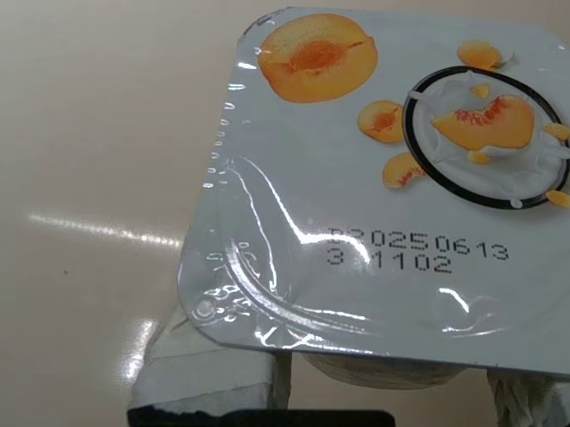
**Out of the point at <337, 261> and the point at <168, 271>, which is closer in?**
point at <337, 261>

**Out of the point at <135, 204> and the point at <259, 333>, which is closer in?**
point at <259, 333>

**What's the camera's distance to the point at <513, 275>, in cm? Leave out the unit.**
7.9

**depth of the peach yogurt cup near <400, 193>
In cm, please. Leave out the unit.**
8.5

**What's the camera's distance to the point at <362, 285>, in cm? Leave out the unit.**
8.0

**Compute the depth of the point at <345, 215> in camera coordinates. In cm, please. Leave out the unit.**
8.5

